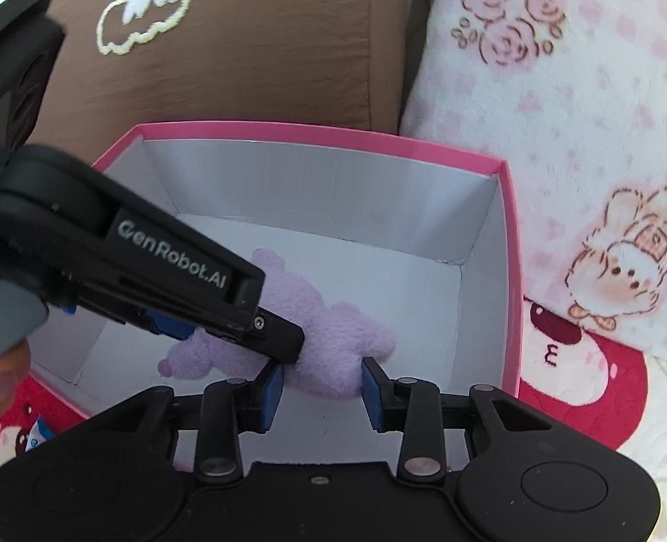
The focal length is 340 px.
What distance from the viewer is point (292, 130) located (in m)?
0.209

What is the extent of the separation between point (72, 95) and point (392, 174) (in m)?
0.334

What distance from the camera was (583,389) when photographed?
196 millimetres

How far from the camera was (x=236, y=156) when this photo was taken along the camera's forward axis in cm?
23.6

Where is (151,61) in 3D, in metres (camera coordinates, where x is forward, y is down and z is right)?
(0.207, -0.168, -0.140)

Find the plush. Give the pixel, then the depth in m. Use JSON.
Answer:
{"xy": [336, 343], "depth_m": 0.126}

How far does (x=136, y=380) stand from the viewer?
0.213 meters

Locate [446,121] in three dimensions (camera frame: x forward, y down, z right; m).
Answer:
(0.200, -0.097, 0.073)

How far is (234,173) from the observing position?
25.2 cm

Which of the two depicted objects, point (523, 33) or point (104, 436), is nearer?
point (104, 436)

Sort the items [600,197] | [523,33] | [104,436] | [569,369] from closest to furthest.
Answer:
[104,436] → [523,33] → [600,197] → [569,369]

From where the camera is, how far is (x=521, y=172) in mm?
189

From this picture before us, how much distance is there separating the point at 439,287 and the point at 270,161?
0.154 metres

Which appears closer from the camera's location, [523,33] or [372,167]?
[523,33]

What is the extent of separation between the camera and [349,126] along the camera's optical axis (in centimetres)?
21.9

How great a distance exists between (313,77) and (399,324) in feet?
0.576

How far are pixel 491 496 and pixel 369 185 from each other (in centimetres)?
20.6

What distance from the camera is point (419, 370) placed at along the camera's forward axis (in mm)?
215
